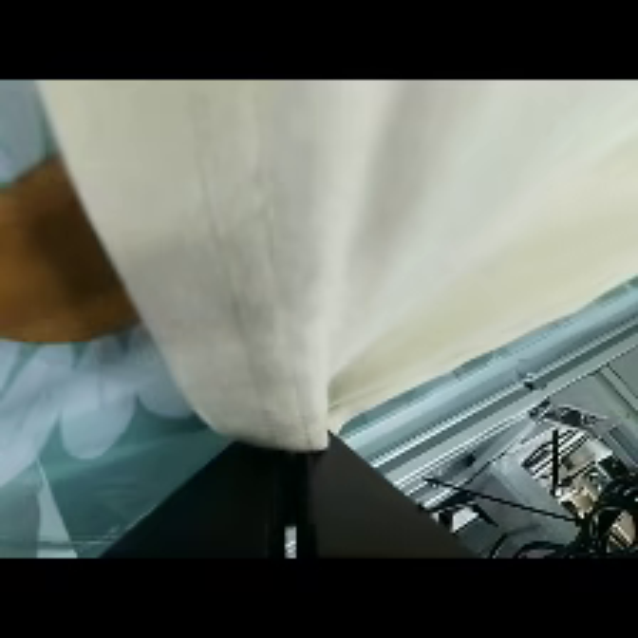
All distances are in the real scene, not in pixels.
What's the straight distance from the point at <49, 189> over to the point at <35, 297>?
Approximately 0.017 metres
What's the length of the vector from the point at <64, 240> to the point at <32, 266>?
Approximately 0.005 metres
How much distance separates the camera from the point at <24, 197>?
Approximately 0.070 metres
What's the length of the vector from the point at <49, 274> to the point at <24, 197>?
Approximately 0.013 metres
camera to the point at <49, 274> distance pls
Approximately 0.081 metres
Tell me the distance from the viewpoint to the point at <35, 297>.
Approximately 0.083 metres
